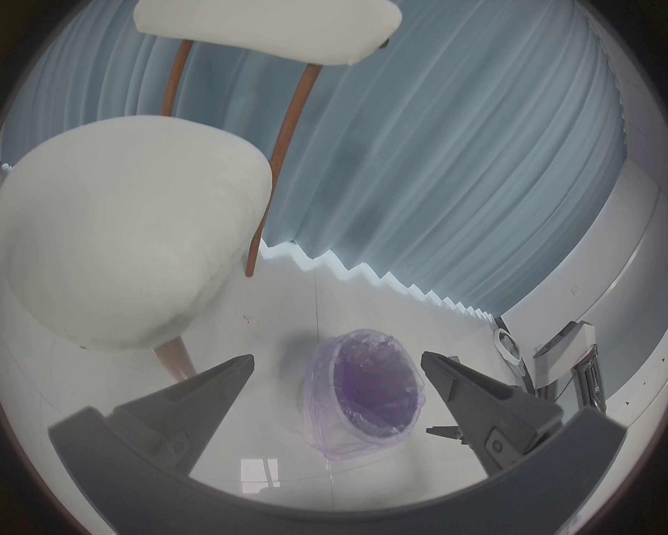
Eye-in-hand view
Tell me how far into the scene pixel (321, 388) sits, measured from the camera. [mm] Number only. 266
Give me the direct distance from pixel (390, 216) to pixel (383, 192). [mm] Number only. 104
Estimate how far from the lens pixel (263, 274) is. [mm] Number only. 654
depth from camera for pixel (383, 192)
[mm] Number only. 662
